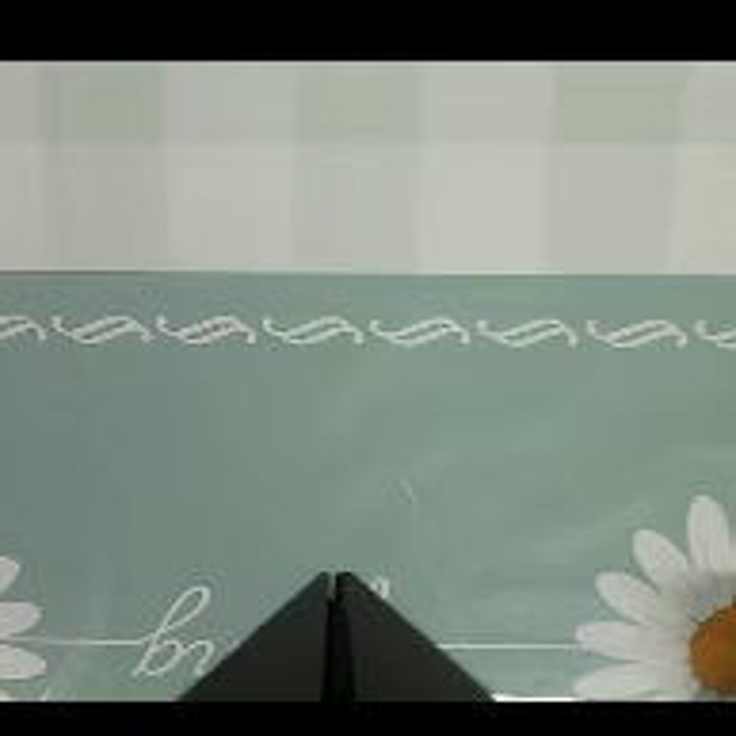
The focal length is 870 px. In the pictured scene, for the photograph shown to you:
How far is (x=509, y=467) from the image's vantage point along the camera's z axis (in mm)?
317

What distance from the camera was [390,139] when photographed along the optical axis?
29.1 centimetres

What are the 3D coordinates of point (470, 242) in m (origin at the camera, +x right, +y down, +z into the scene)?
(0.034, -0.042, 0.300)

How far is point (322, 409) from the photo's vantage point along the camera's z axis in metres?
0.311

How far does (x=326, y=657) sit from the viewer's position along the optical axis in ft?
0.517

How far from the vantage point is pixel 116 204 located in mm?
293

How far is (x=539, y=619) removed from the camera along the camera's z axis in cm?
33.1

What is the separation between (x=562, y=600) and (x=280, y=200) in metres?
0.180

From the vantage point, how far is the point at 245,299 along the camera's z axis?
30.2 cm

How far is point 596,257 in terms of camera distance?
0.301 metres

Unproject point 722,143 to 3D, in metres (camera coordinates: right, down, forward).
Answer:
(0.114, -0.072, 0.294)

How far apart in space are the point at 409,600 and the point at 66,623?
5.20 inches

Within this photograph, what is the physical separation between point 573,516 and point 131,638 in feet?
0.571

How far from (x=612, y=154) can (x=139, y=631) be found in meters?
0.241

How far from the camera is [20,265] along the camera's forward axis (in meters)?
0.296

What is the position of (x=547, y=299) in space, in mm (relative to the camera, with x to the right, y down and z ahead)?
(61, -23, 304)

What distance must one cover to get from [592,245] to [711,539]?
0.117m

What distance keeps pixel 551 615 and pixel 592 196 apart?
15.4cm
